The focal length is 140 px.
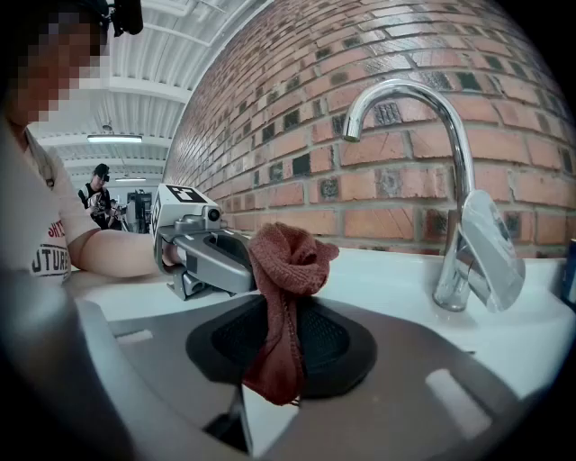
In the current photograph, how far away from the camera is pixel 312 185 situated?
264 mm

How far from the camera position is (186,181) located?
3.057 feet

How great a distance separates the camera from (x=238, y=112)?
412mm

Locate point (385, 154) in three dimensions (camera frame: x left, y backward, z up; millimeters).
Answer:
(-157, -173, 118)

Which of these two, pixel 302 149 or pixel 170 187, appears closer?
pixel 170 187

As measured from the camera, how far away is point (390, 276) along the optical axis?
167 mm

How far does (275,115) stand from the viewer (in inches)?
11.89

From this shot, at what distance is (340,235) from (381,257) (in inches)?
3.13

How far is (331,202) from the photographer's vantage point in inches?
9.58

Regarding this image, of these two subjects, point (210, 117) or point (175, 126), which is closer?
point (210, 117)

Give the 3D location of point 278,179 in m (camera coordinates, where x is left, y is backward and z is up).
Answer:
(0.020, -0.319, 0.118)

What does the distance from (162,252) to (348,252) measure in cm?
28.2

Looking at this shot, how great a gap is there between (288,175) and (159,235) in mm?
265

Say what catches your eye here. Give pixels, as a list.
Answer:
- faucet (464, 171)

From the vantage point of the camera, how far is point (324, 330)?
68 mm

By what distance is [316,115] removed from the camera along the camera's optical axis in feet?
0.775

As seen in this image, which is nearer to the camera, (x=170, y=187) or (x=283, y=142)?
(x=170, y=187)

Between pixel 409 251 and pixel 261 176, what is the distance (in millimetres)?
366
